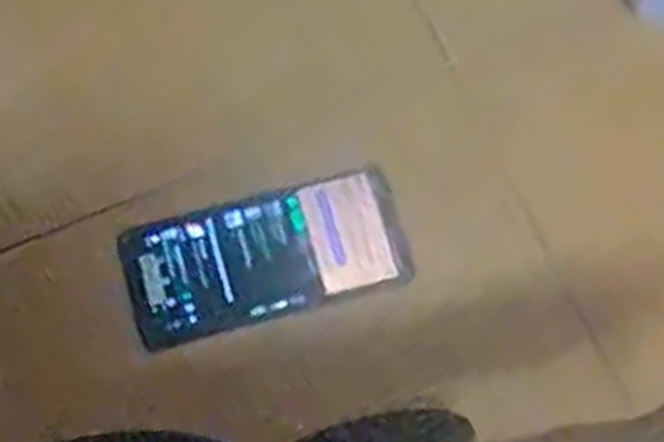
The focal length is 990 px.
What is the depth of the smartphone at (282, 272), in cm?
61.1
